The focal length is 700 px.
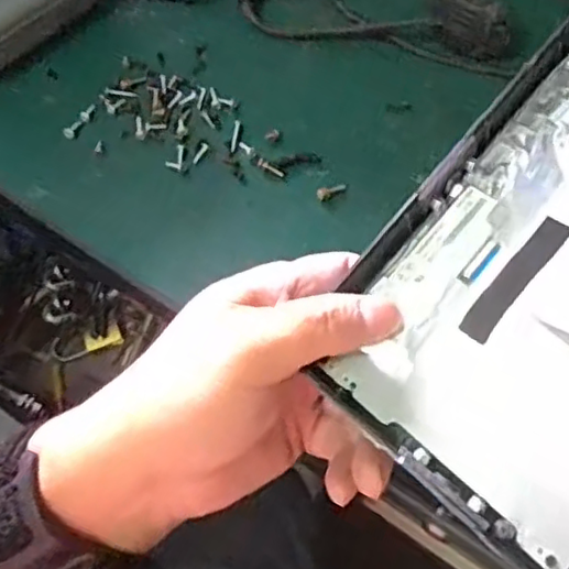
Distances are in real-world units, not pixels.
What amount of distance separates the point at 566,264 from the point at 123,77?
1.149ft

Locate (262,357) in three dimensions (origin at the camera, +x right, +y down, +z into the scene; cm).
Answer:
(-0.7, 2.2, 23.7)

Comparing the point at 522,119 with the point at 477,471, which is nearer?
the point at 477,471

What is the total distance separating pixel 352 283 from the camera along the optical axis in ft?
0.857

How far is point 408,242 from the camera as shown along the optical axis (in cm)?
26.9

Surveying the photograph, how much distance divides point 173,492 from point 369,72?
0.318m

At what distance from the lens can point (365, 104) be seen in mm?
455

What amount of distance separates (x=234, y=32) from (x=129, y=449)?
34.8cm

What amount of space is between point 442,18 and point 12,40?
301 mm

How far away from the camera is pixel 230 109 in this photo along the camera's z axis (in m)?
0.467

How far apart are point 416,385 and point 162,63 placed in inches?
13.30

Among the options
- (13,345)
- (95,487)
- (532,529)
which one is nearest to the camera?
(532,529)

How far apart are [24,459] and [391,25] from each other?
1.210 feet

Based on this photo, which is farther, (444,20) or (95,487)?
(444,20)

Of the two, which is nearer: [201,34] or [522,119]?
[522,119]

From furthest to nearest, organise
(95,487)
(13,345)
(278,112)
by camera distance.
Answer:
(13,345) > (278,112) > (95,487)

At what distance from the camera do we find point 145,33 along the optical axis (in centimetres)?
49.8

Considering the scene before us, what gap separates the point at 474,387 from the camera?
24.3cm

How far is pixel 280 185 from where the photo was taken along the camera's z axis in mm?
440

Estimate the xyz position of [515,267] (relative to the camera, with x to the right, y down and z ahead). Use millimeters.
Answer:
(85, -7, 252)

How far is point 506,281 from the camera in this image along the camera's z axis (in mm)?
252

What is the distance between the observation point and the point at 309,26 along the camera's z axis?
19.21 inches

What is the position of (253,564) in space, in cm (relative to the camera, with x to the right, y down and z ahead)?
(-2.2, 21.4, 59.2)
